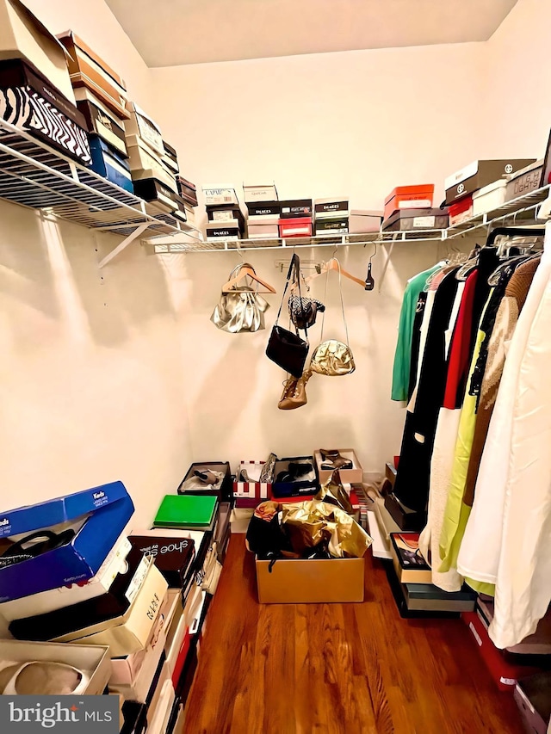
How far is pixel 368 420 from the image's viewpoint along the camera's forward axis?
2.22m

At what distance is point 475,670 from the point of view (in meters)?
1.30

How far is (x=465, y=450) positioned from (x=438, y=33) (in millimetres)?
2101

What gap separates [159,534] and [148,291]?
1233 millimetres

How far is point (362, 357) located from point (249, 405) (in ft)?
2.79

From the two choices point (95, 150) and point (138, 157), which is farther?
point (138, 157)

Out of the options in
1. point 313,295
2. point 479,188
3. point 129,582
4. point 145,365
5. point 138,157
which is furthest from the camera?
point 313,295

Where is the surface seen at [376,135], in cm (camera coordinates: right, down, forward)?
(58, -133, 180)

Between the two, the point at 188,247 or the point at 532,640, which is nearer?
the point at 532,640

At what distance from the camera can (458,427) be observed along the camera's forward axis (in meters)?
1.01

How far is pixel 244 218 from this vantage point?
1855 mm

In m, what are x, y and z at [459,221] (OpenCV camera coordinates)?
(0.86, -0.68, 1.47)

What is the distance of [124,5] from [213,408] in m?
2.10

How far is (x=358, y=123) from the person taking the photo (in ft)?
5.88

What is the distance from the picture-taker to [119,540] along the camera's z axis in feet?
2.64

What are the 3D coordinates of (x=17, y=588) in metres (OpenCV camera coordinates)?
(-0.56, 0.48, 0.68)

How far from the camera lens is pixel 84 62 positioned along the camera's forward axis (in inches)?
33.3

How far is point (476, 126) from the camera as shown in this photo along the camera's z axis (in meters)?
1.76

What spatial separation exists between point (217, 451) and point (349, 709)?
1492mm

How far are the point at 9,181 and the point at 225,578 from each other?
1966mm

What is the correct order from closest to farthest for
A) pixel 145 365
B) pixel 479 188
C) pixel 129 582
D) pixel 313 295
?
pixel 129 582
pixel 479 188
pixel 145 365
pixel 313 295

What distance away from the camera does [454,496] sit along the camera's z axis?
1.00 metres

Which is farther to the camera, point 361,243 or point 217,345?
point 217,345
